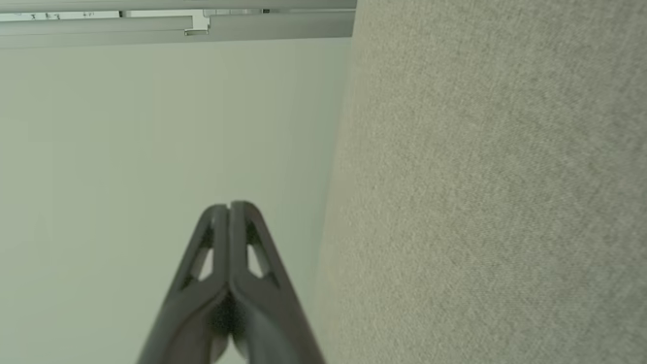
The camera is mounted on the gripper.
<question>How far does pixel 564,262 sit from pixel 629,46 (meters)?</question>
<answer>0.073</answer>
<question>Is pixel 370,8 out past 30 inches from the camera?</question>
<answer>No.</answer>
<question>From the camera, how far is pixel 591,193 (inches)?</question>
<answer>6.8</answer>
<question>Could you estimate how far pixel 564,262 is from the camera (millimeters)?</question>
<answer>185</answer>
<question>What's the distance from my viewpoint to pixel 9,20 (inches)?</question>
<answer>22.0</answer>
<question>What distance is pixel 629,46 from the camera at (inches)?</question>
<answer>6.2</answer>
